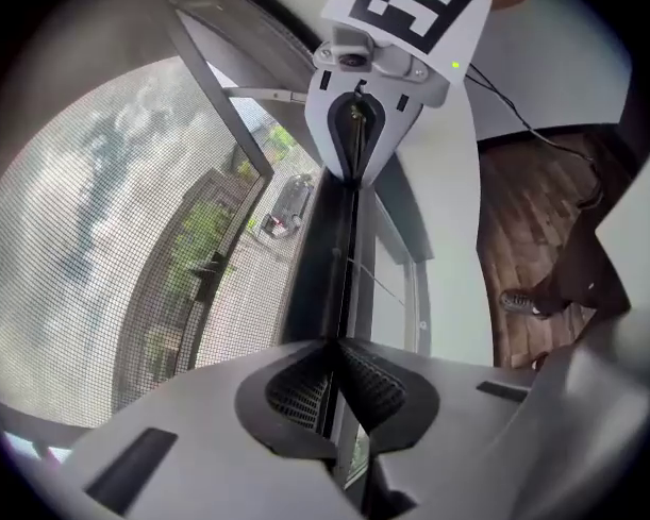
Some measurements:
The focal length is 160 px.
I'd like the distance from the camera to the spot at pixel (457, 158). Use m. No need to be exact. 0.37 meters
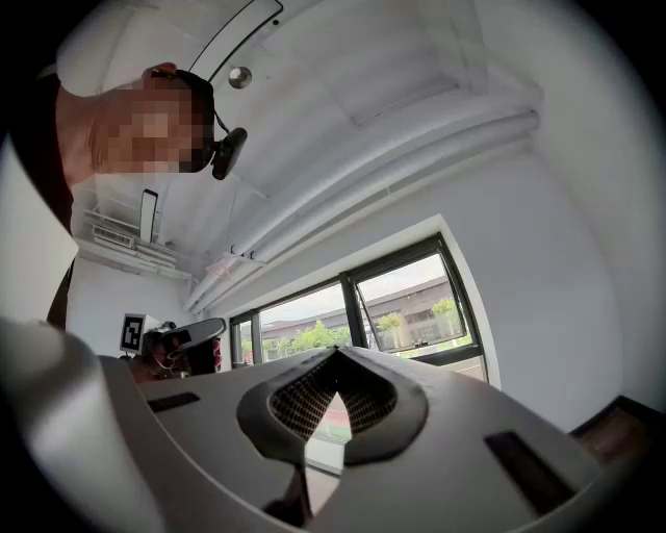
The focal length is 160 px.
I'd like the distance from the camera to the spot at pixel (469, 297). Use m. No need to be exact. 0.85 meters
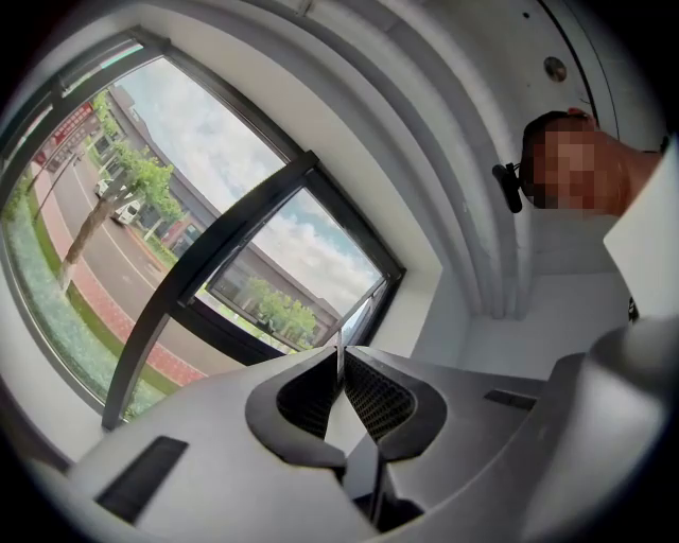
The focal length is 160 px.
I'd like the distance from the camera to the spot at pixel (399, 266). Use m. No need to be exact. 1.04 meters
